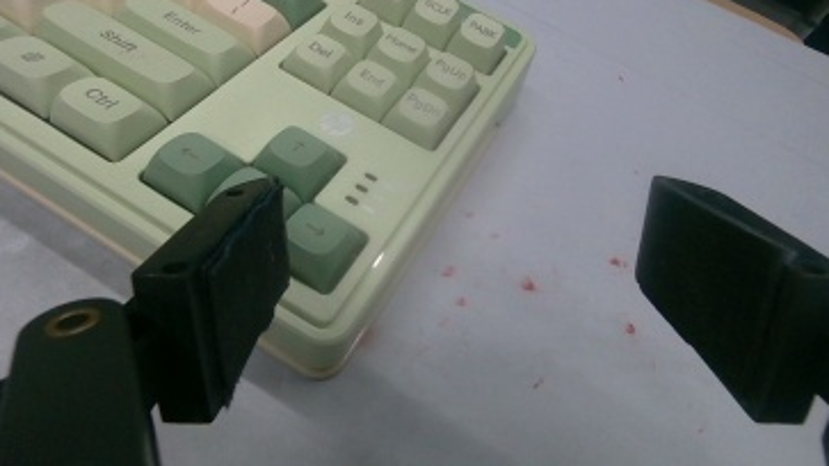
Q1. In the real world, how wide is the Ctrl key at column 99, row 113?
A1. about 2.4 centimetres

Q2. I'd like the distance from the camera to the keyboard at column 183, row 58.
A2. about 14.9 centimetres

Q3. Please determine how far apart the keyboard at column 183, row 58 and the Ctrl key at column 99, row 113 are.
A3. about 3.2 centimetres

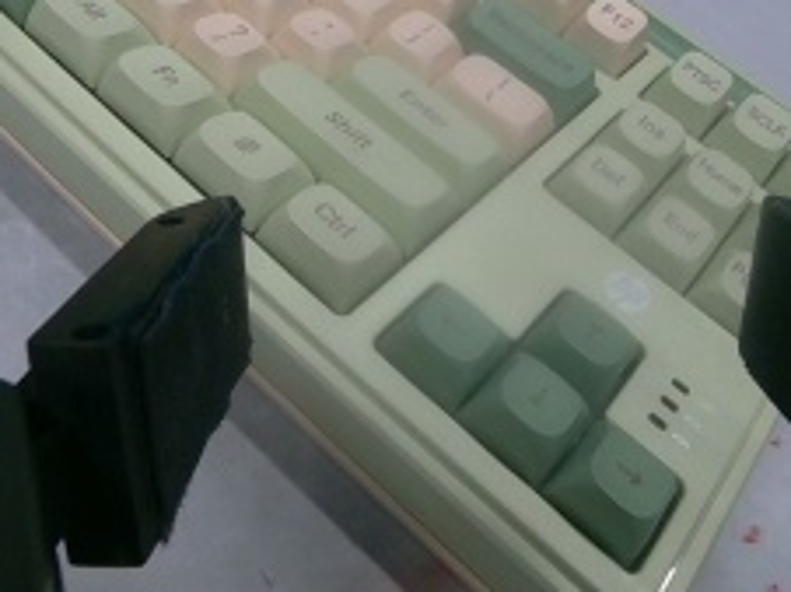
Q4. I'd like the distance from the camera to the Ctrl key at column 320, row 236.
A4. about 13.9 centimetres

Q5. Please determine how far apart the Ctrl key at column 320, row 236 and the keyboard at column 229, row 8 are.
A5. about 6.9 centimetres

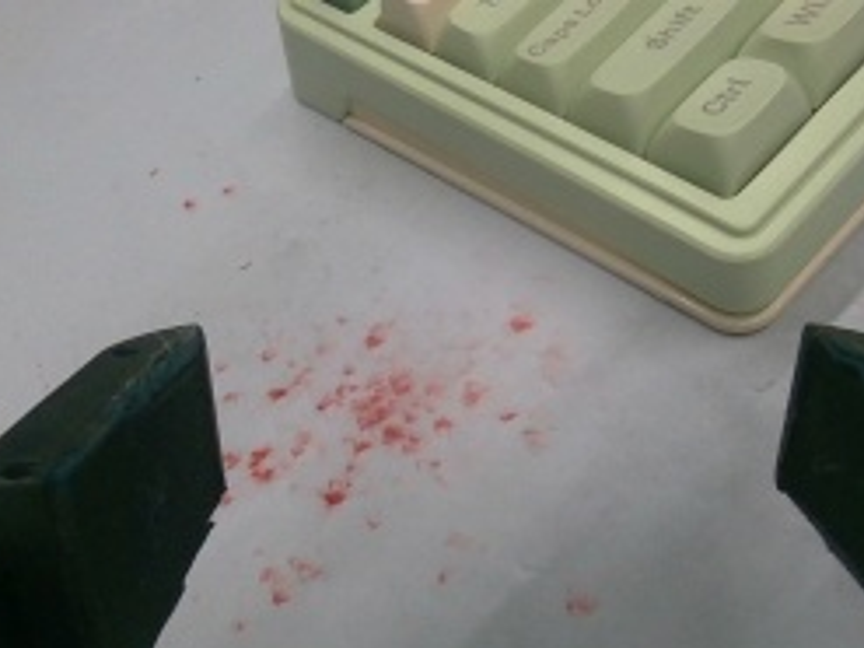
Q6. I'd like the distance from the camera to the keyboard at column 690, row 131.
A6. about 12.5 centimetres

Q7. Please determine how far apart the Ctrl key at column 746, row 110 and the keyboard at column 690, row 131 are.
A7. about 0.9 centimetres

